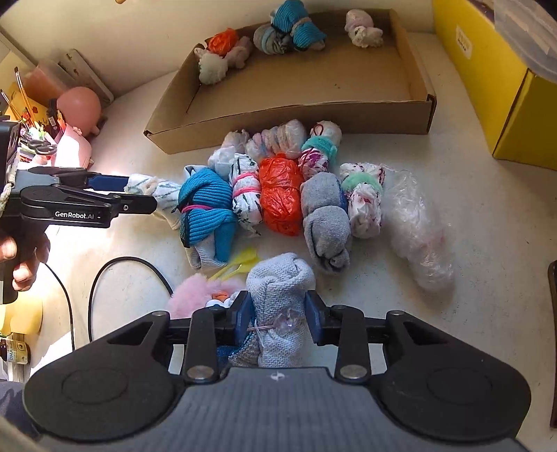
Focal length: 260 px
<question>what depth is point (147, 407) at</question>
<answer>Approx. 1.6 inches.</answer>
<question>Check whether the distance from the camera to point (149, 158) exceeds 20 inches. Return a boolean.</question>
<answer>False</answer>
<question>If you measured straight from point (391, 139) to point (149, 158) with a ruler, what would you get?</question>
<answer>Approx. 12.7 inches.</answer>
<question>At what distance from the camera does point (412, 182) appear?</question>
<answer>Approx. 7.0 inches.</answer>
